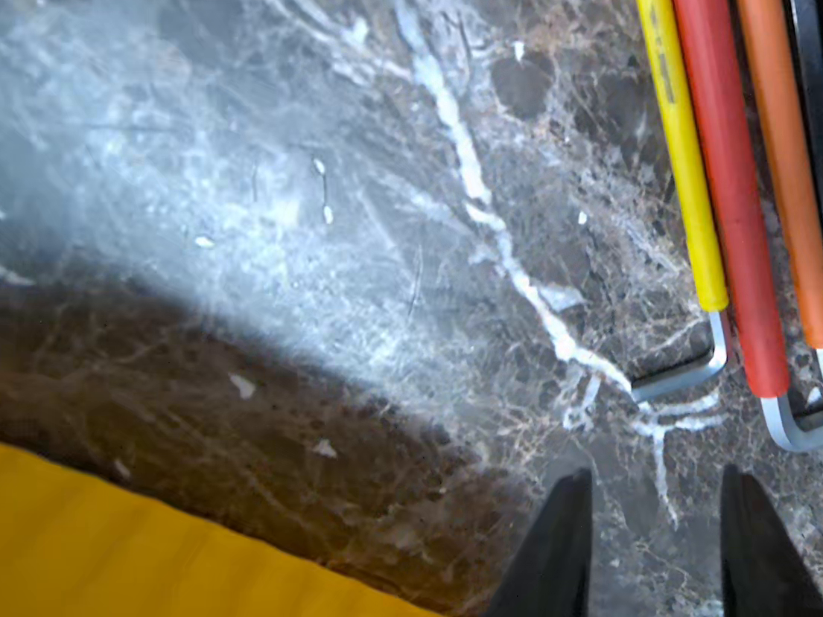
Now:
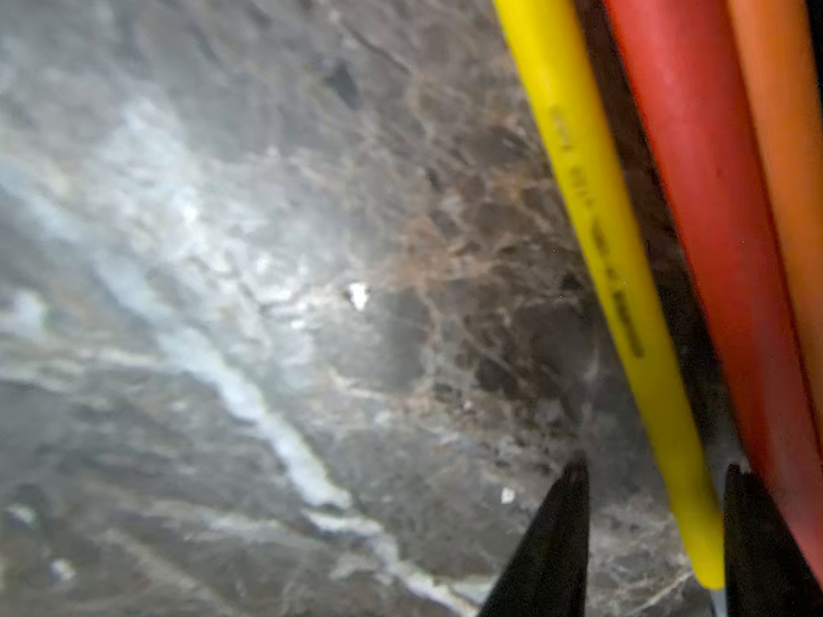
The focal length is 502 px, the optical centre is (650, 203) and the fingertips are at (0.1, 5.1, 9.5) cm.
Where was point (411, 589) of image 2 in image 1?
[515, 285]
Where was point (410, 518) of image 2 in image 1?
[522, 222]
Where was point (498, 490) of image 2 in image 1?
[577, 211]
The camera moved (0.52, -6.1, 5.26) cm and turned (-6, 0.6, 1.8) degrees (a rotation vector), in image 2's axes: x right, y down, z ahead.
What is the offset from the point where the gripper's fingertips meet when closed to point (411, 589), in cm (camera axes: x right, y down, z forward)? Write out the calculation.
Same point in image 1: (515, 285)
Lens distortion: small
Corrected for the turn = (515, 285) rotated by (6, -0.6, -1.8) degrees = (513, 236)
Shift in y = 236 - 589 = -353 px
Pixels from centre = 236 - 203 = 33 px
Depth = (focal length · move down - pixels from centre · move ahead) / shift = (502 · (-6.1) - 33 · 5.26) / (-353) = (-3062.2 - 173.58) / (-353) = -3235.78 / (-353) = 9.2 cm
Right of the camera ≈ -4.4 cm
Down from the camera ≈ 6.6 cm
From the fingertips = (right, down, depth) - fingertips = (-4.4, 6.6, 9.2) - (0.1, 5.1, 9.5) = (-4.5, 1.5, -0.3) cm
Between the fingers? maybe
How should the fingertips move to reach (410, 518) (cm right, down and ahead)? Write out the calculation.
Same point in image 1: (522, 222)
Lens distortion: small
Corrected for the turn = (522, 222) rotated by (6, -0.6, -1.8) degrees = (516, 173)
Shift in y = 173 - 518 = -345 px
Pixels from centre = 173 - 203 = -30 px
Depth = (focal length · move down - pixels from centre · move ahead) / shift = (502 · (-6.1) - (-30) · 5.26) / (-345) = (-3062.2 - (-157.8)) / (-345) = -2904.4 / (-345) = 8.4 cm
Right of the camera ≈ -4.0 cm
Down from the camera ≈ 4.9 cm
From the fingertips = (right, down, depth) - fingertips = (-4.0, 4.9, 8.4) - (0.1, 5.1, 9.5) = (-4.1, -0.2, -1.1) cm
Between the fingers? maybe
